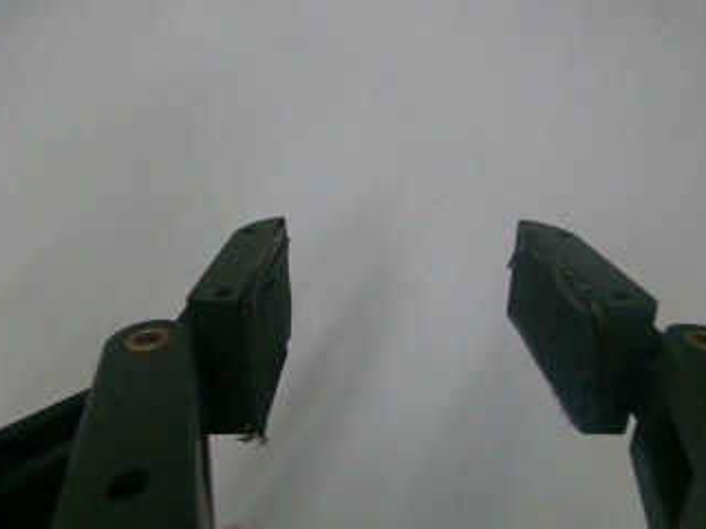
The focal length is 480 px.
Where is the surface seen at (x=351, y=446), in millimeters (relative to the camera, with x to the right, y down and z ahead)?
(0, 57, 149)

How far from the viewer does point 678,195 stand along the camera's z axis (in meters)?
0.192

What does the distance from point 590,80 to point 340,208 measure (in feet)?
0.416

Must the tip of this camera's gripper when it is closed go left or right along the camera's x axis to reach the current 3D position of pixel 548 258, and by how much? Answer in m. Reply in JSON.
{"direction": "right", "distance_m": 0.031}

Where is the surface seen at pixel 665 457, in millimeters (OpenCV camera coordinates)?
(47, 29, 70)

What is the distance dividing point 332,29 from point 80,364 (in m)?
0.153

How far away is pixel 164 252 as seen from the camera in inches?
6.30

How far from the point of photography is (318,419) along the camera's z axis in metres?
0.150

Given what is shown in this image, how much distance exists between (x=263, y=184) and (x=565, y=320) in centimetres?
11.7

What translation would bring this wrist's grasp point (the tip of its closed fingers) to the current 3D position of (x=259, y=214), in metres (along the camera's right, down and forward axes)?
(-0.041, -0.013, 0.060)

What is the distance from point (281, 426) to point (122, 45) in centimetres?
15.0

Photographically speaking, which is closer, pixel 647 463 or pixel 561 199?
pixel 647 463

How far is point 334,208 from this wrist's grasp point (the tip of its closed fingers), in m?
0.068

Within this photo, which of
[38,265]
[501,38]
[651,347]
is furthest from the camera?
[501,38]

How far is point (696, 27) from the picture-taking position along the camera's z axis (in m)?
0.221

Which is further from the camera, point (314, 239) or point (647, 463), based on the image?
point (314, 239)

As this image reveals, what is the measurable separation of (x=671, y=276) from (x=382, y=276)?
0.114 meters

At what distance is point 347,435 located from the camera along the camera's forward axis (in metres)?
0.150

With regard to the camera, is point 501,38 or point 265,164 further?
point 501,38

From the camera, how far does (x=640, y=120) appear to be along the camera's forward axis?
20.0 cm

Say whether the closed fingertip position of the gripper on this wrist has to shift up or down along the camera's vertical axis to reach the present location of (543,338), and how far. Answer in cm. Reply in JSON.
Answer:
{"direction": "down", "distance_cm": 2.0}

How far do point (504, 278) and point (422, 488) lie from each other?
0.076 metres

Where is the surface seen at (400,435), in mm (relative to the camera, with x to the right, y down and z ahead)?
(15, 54, 151)

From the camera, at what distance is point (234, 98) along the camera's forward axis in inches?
7.07

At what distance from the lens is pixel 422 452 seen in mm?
151

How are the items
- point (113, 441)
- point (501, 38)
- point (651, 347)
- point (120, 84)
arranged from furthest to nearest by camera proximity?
point (501, 38) > point (120, 84) > point (651, 347) > point (113, 441)

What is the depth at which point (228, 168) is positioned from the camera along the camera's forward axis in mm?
171
